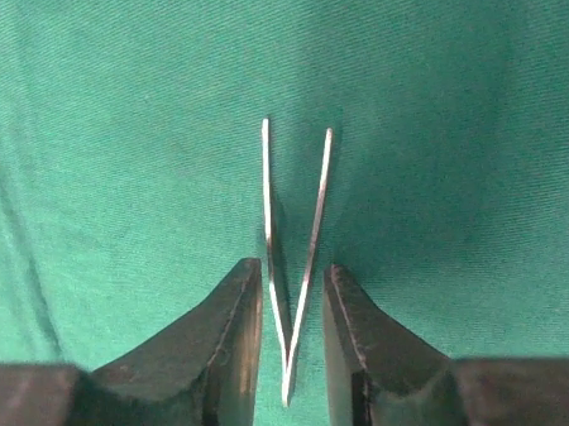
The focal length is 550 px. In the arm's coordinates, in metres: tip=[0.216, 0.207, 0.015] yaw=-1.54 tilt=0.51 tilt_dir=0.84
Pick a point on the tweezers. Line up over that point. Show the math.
Tweezers: at (275, 261)
Where the gripper would land: (294, 269)
Error right in the picture ≈ -0.004 m
Error up in the picture ≈ 0.003 m
Picture right, in the arm's axes = (cos(yaw), sin(yaw)) = (cos(-1.54), sin(-1.54)) = (0.031, -1.000)
Picture up, in the arm's axes = (-sin(yaw), cos(yaw)) = (1.000, 0.031)
Move = error right · picture right + error up · picture up = -0.004 · (0.031, -1.000) + 0.003 · (1.000, 0.031) = (0.003, 0.004) m
Target = tip + move = (0.216, 0.207) + (0.003, 0.004) = (0.219, 0.211) m
Distance to move = √(0.003² + 0.004²) = 0.005 m
Lined up before moving (within 0.02 m)? 0.005 < 0.02, so yes
